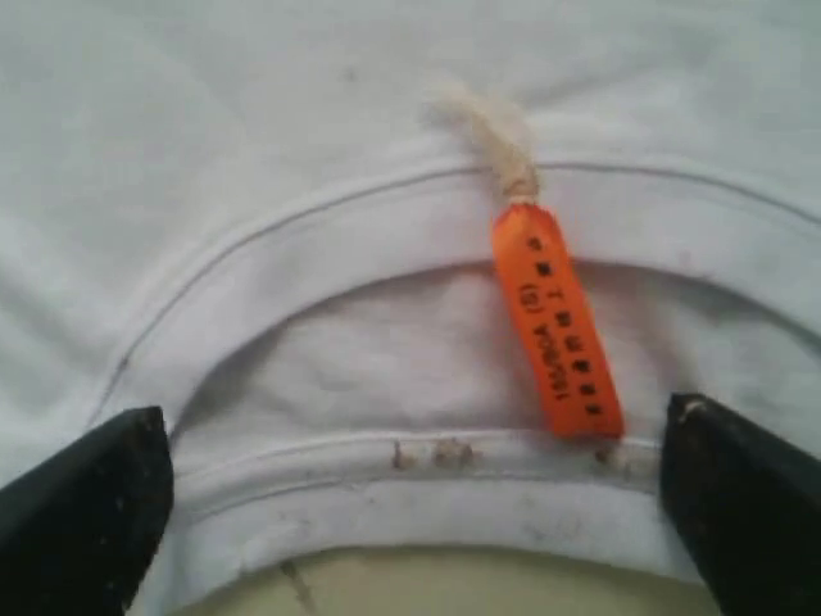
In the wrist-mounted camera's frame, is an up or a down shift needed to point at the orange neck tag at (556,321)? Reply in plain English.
Shift up, then it points at the orange neck tag at (556,321).
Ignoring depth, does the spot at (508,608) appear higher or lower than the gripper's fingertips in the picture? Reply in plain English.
In the picture, the spot at (508,608) appears lower than the gripper's fingertips.
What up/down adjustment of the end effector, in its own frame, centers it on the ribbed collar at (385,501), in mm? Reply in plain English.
Go 14 mm down.
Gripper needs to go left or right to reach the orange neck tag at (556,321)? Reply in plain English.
My answer: right.
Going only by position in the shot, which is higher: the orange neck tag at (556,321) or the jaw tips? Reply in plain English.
The orange neck tag at (556,321) is higher in the shot.
